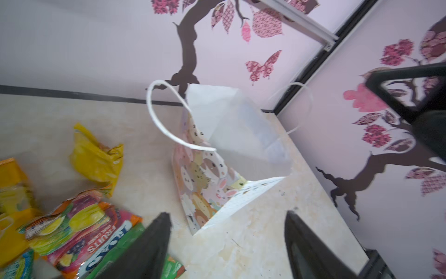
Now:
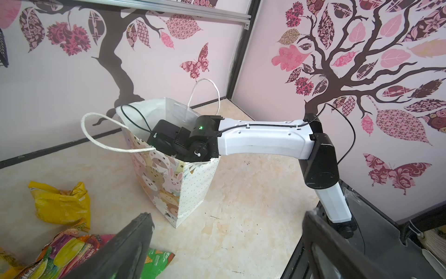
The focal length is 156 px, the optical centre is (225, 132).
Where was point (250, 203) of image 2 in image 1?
[276, 243]
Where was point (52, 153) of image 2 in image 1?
[102, 101]
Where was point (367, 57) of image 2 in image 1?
out of view
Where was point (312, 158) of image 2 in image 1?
moved
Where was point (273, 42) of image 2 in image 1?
[355, 75]
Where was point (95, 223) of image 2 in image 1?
[117, 191]
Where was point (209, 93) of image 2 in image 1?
[260, 101]
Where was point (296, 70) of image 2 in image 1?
[372, 114]
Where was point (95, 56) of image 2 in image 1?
[176, 23]
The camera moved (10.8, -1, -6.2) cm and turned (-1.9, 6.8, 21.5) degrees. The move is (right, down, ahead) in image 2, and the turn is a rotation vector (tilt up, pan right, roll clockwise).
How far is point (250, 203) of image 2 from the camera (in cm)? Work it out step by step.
In image 1: (276, 243)
Lens distortion: small, but non-square pixels can throw off triangulation
Estimated depth ≈ 55.5 cm
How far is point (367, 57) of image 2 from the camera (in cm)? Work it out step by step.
In image 1: out of view, so can't triangulate
Estimated depth ≈ 55.6 cm
